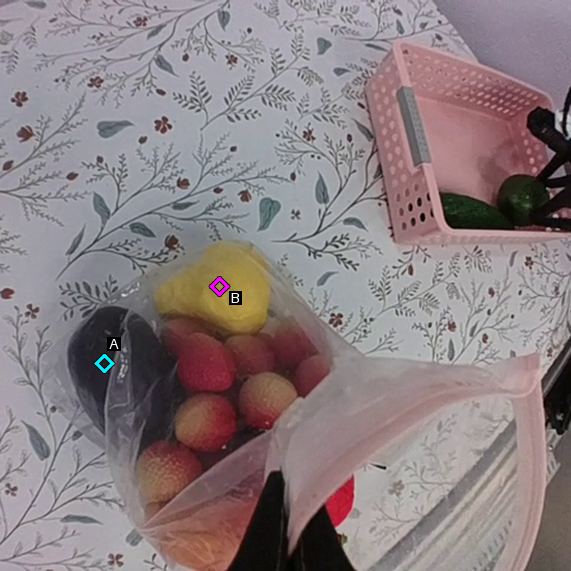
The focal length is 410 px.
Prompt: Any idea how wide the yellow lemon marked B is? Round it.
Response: Somewhere near 8 centimetres.

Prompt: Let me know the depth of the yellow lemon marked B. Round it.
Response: It's roughly 26 centimetres from the lens.

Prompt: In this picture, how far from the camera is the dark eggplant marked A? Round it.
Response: Approximately 26 centimetres.

